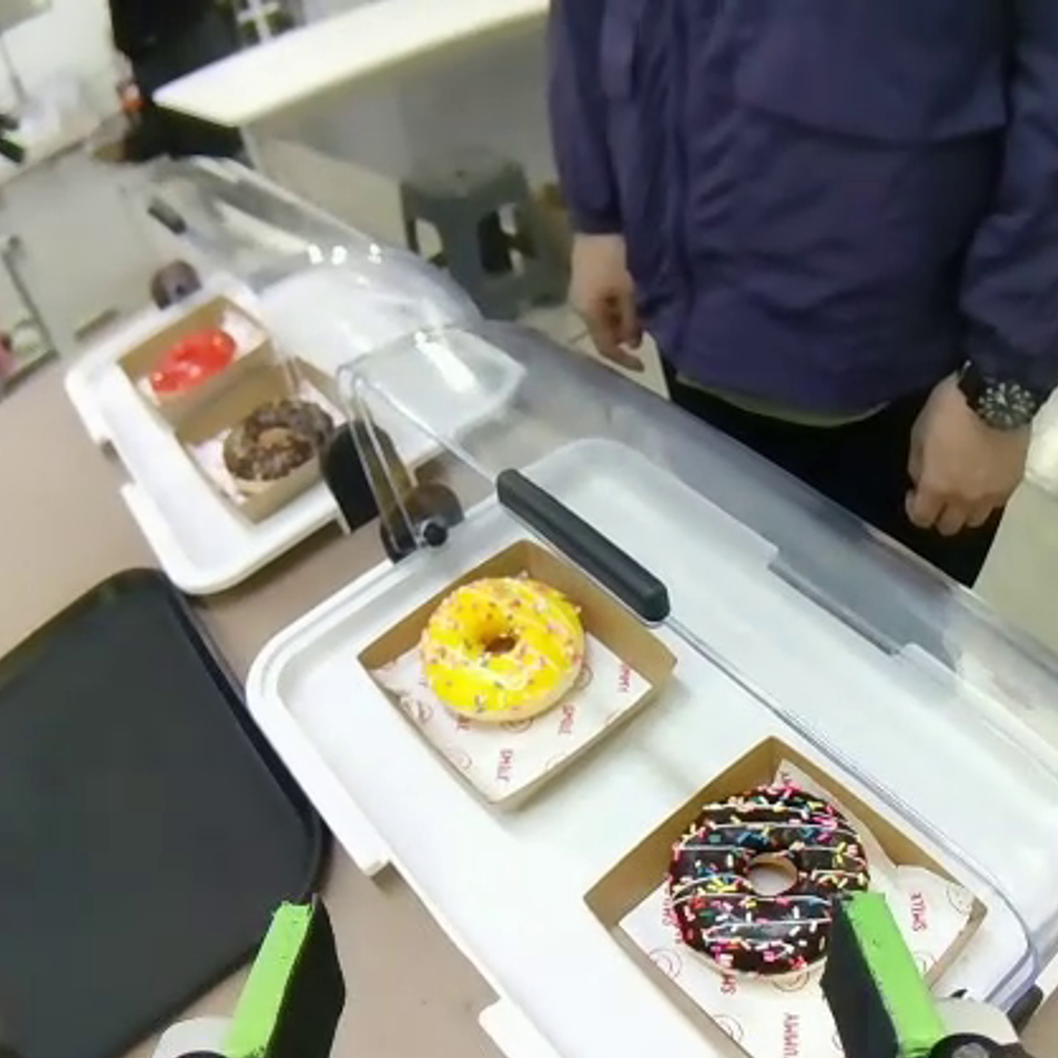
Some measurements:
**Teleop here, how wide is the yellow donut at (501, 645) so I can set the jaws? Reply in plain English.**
I'd put it at 9.1 centimeters.

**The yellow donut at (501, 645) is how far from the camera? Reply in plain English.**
Approximately 52.7 centimeters.

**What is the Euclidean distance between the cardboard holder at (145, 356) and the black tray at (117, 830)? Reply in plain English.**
About 53.7 centimeters.

